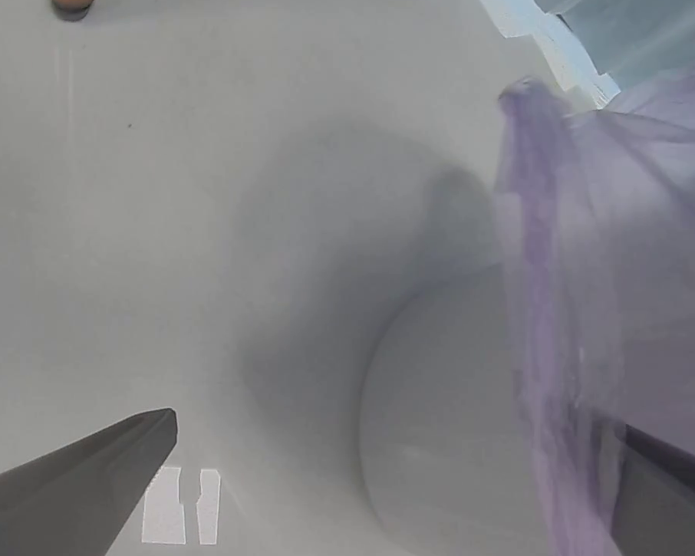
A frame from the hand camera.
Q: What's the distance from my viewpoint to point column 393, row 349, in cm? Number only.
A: 21.8
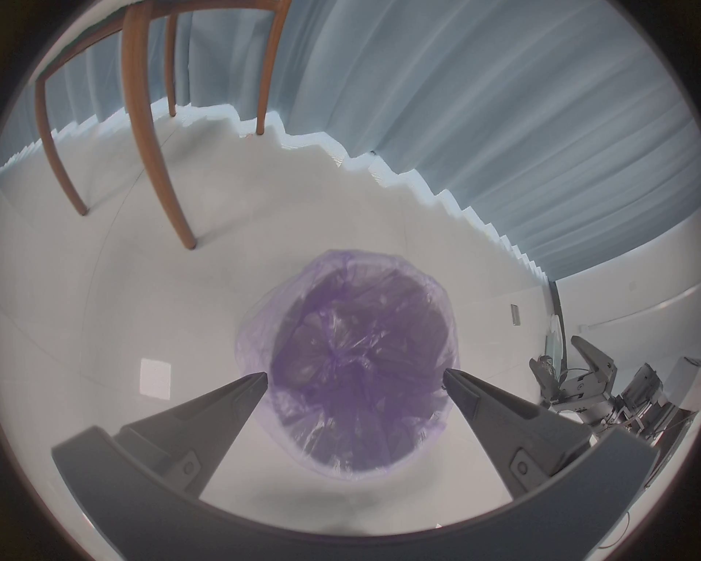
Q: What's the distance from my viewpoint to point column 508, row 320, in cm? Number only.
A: 76.3
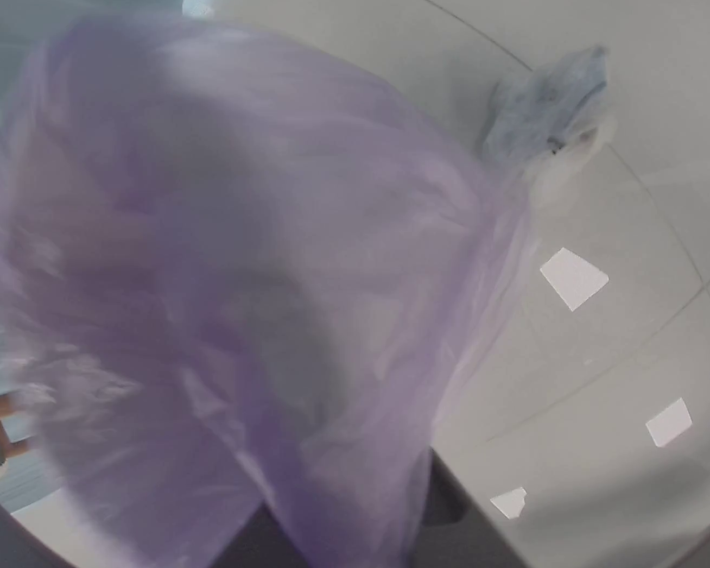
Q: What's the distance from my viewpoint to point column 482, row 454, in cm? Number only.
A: 26.4
